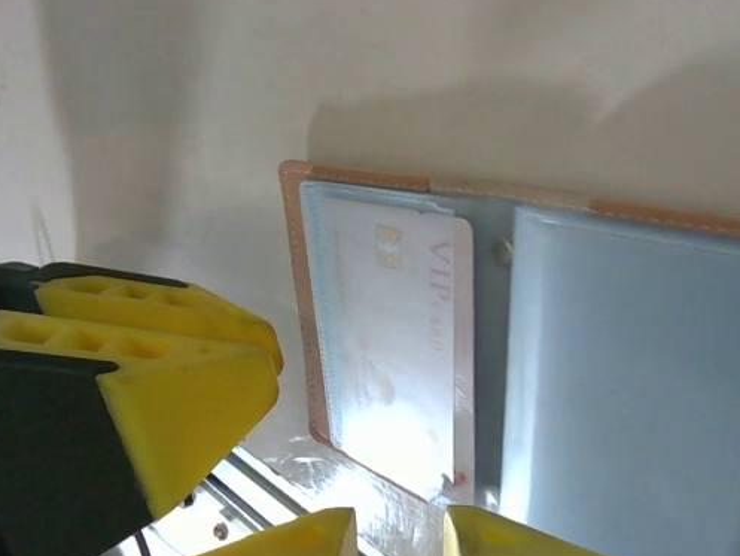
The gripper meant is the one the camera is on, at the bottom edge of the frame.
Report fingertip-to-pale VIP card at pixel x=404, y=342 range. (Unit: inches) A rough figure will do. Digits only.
3
